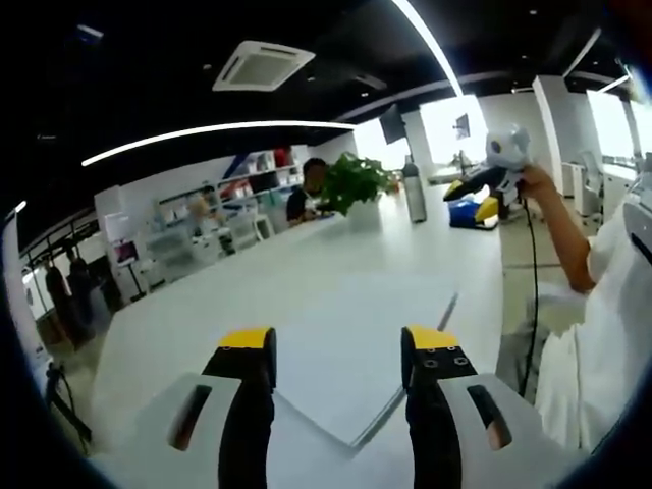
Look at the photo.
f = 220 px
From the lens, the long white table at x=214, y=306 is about 0.525 meters away.
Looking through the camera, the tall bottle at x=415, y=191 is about 0.793 meters away.
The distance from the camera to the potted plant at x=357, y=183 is 0.839 meters.
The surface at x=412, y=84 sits 3.870 meters from the camera.
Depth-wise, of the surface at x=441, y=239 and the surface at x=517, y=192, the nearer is the surface at x=517, y=192.
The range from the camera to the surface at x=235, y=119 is 3.492 meters.
